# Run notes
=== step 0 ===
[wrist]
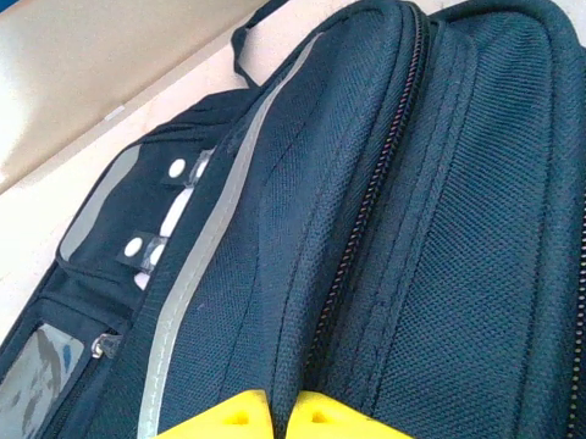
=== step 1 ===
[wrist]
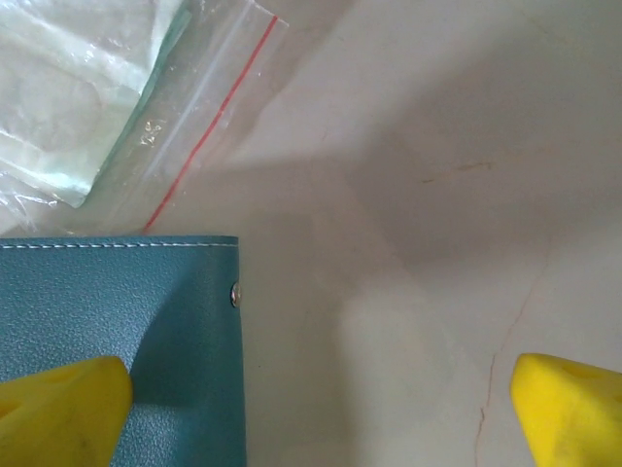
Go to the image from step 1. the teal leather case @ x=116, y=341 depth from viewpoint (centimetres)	9.9
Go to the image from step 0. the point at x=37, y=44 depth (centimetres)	42.8
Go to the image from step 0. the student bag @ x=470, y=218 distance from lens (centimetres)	10.4
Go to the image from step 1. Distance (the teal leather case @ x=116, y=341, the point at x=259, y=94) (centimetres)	8.0
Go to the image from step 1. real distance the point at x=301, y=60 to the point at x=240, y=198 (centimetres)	4.7
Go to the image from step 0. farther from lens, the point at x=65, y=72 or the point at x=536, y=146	point at x=65, y=72
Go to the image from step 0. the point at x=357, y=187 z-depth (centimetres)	10.1
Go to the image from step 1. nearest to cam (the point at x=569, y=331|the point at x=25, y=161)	point at x=25, y=161
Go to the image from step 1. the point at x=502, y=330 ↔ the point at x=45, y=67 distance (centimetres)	15.3
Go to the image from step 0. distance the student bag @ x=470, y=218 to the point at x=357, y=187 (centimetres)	2.5
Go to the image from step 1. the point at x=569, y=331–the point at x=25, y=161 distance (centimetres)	17.0
